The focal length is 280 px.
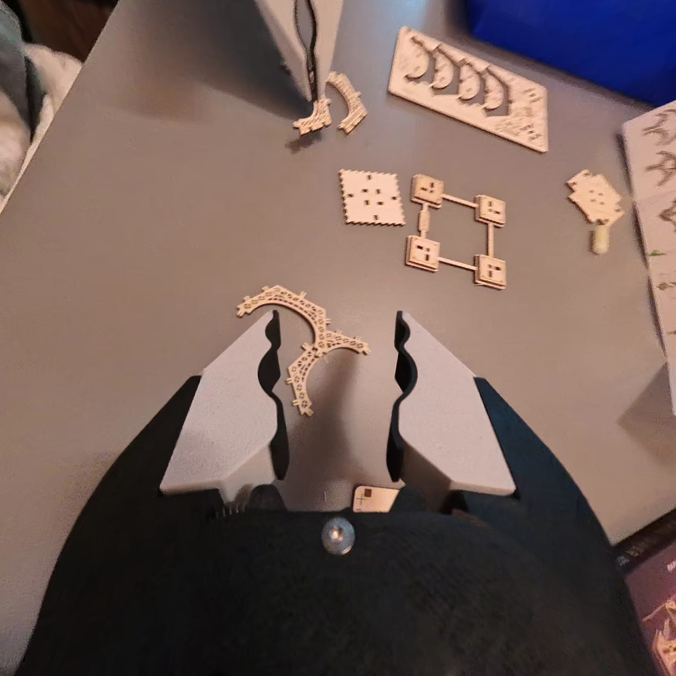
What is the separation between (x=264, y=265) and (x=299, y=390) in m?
0.09

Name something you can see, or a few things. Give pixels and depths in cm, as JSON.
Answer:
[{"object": "joined lattice arches", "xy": [318, 336], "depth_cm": 18.3}]

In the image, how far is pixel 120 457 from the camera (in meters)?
0.07

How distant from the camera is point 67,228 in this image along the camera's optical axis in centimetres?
16.9

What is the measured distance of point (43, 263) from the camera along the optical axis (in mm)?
162

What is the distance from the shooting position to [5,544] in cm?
13.1

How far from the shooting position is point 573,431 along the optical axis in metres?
0.21

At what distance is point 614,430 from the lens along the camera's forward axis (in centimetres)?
21.9

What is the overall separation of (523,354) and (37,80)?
44.2 cm

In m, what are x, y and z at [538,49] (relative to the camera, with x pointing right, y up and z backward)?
(0.216, 0.311, -0.306)

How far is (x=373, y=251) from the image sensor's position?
212 mm

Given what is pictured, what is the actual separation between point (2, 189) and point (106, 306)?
0.434 ft

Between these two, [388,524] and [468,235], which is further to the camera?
[468,235]

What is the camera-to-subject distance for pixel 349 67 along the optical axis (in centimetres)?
25.2

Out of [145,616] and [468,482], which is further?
[468,482]

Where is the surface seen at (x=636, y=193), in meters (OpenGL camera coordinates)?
(0.308, 0.149, -0.293)

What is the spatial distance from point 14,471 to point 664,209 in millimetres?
524

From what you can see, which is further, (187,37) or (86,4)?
(86,4)
